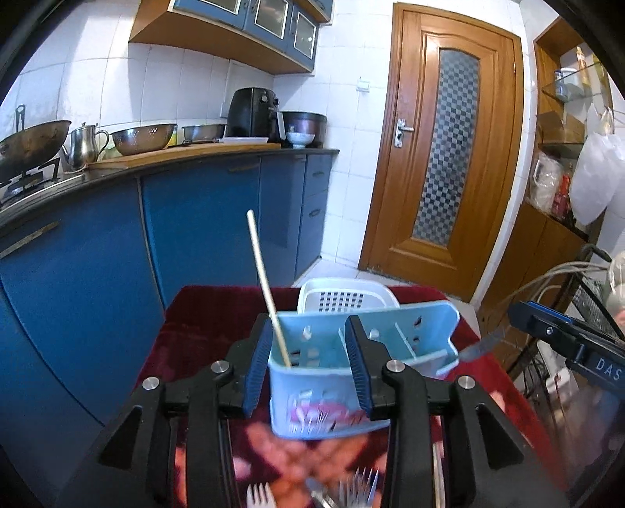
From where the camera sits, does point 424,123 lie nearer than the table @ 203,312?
Nope
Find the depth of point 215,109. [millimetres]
1031 millimetres
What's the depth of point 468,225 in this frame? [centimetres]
126.0 centimetres
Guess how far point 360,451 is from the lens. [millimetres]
196 millimetres
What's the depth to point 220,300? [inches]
16.2 inches
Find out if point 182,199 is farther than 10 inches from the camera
Yep
